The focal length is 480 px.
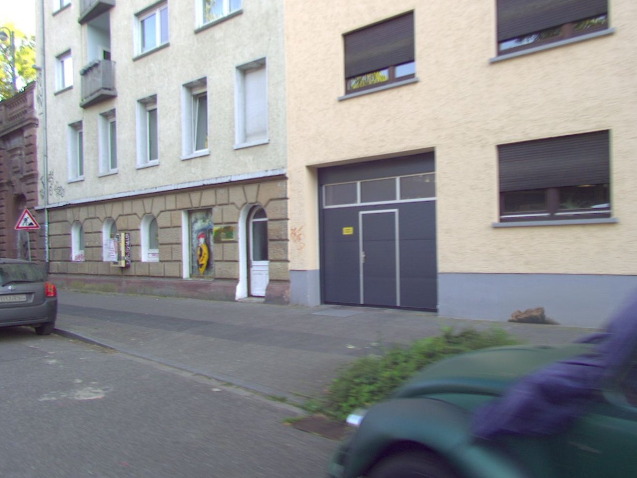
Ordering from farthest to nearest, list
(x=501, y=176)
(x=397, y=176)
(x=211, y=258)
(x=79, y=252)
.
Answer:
(x=79, y=252), (x=211, y=258), (x=397, y=176), (x=501, y=176)

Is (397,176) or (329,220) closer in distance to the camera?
(397,176)

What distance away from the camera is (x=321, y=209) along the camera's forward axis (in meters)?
11.1

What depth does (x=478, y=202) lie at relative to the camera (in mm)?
8340

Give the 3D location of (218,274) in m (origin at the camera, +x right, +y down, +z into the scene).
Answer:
(-2.58, 0.90, 12.55)

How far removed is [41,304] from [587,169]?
959cm

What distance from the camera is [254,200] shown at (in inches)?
463

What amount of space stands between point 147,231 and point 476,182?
10450 millimetres

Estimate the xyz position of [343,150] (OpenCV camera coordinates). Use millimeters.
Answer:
(528, -1789, 10101)

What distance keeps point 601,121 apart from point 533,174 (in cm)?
120

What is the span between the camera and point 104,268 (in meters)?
16.1

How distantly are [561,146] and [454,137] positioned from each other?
180cm

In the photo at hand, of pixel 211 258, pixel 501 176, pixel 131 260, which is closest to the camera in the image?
pixel 501 176

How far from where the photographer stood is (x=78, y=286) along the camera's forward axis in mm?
16973

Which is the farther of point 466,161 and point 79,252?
point 79,252

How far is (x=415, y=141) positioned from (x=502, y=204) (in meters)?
2.01

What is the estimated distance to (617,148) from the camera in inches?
275

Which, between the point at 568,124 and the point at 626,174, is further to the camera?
the point at 568,124

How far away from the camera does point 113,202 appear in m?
15.8

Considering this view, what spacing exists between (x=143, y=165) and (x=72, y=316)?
5.14 meters

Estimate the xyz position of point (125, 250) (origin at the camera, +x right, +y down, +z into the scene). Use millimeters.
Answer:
(-5901, 336, 14980)

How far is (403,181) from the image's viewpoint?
9840 millimetres

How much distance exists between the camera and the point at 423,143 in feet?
29.4
